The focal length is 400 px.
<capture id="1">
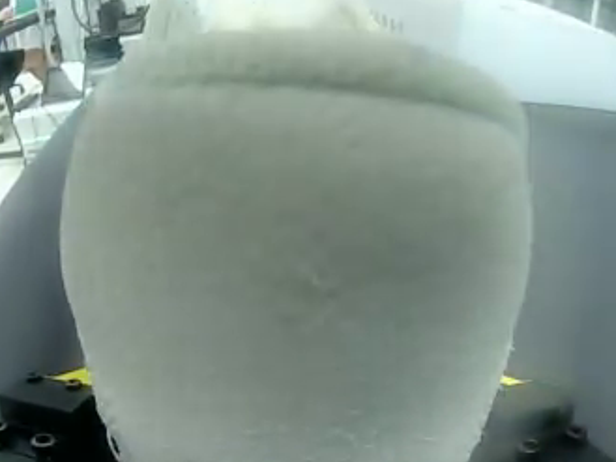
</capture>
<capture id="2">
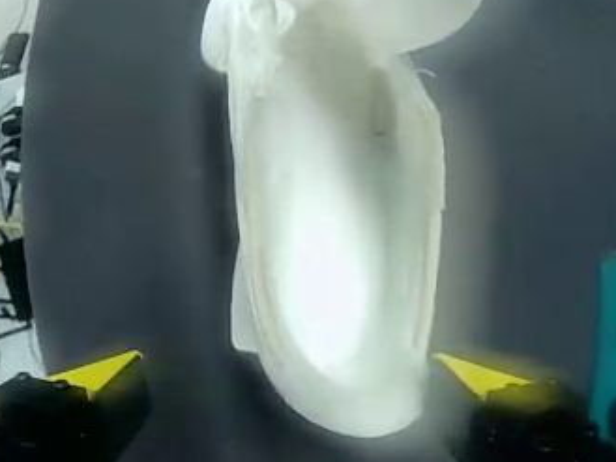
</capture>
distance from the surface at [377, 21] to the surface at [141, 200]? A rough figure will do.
Around 0.16 m, point to point.
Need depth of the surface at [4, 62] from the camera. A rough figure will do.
That's 0.85 m.
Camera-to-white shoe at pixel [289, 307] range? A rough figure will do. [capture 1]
Around 0.05 m.
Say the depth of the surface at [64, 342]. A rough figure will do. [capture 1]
That's 0.14 m.
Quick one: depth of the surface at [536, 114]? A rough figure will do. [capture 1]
Somewhere near 0.34 m.
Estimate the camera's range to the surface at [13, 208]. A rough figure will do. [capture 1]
About 0.20 m from the camera.
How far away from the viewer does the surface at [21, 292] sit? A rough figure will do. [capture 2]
0.76 m from the camera.
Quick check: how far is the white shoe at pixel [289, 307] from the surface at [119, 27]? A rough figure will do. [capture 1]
Best guess: 3.50 m.
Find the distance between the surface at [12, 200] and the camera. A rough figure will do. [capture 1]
I'd say 0.21 m.
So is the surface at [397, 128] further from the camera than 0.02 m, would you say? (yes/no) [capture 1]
Yes
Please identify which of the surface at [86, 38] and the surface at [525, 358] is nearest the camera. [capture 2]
Looks like the surface at [86, 38].
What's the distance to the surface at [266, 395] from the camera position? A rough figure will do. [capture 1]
Roughly 0.05 m from the viewpoint.
